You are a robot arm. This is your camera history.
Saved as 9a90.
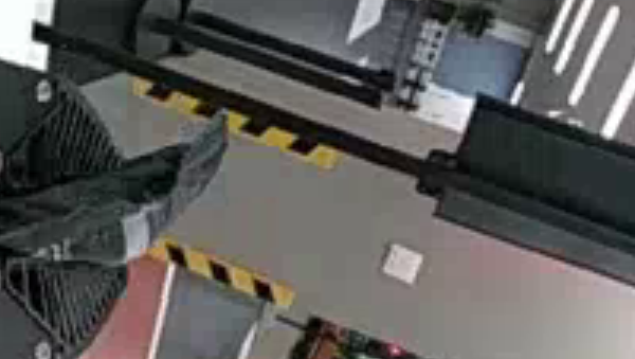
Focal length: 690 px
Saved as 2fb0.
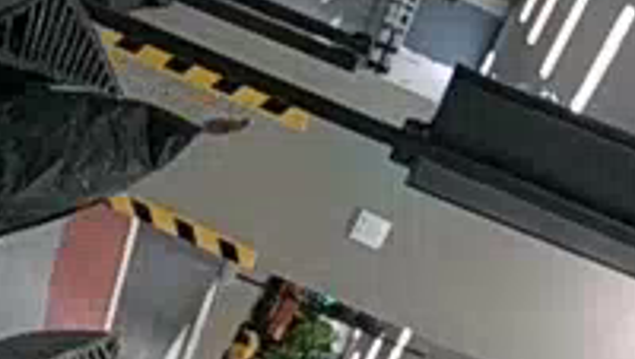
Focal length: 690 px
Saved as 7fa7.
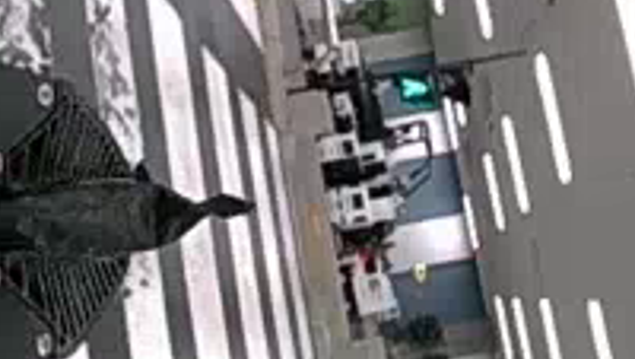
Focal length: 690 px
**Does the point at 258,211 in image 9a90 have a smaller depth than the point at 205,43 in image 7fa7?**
Yes

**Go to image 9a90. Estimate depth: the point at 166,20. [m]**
2.45

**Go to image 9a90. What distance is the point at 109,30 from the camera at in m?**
2.23

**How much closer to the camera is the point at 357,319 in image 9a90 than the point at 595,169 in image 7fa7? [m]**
2.79

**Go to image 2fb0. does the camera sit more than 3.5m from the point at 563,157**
No

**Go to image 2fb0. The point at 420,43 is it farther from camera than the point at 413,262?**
Yes

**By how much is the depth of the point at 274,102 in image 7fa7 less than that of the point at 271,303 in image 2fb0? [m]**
2.83

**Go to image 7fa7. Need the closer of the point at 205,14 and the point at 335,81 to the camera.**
point at 205,14

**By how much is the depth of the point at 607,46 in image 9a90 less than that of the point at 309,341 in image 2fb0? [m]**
2.31

